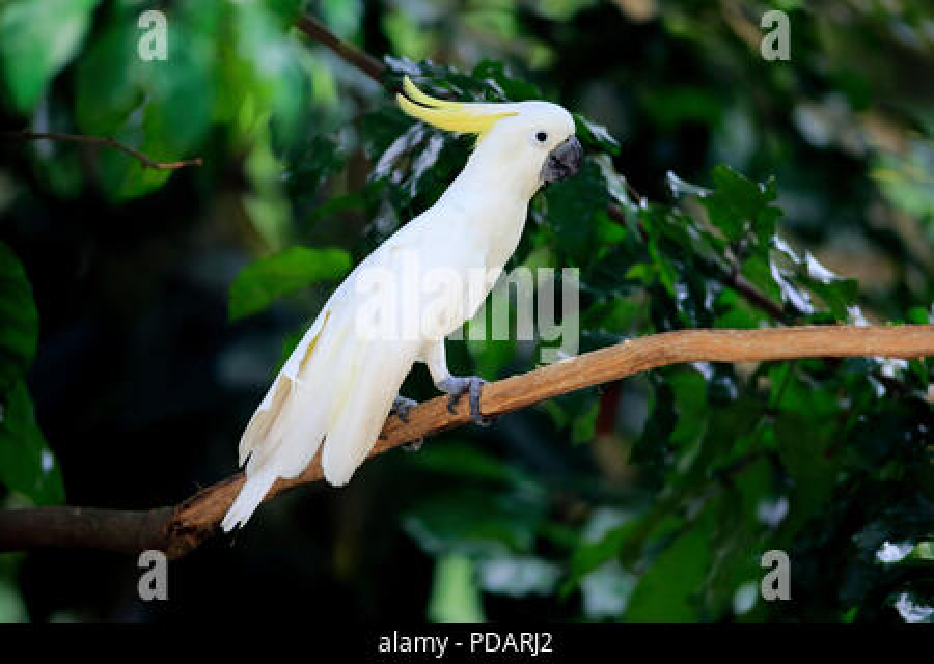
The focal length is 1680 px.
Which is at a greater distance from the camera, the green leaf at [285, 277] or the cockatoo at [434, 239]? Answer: the green leaf
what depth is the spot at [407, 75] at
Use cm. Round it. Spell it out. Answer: one hundred fifty-one centimetres
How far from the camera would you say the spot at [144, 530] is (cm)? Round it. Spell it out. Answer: one hundred forty-nine centimetres
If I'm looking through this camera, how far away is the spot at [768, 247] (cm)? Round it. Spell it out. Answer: one hundred fifty-five centimetres
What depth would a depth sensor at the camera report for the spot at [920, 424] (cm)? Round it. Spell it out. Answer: one hundred sixty-two centimetres
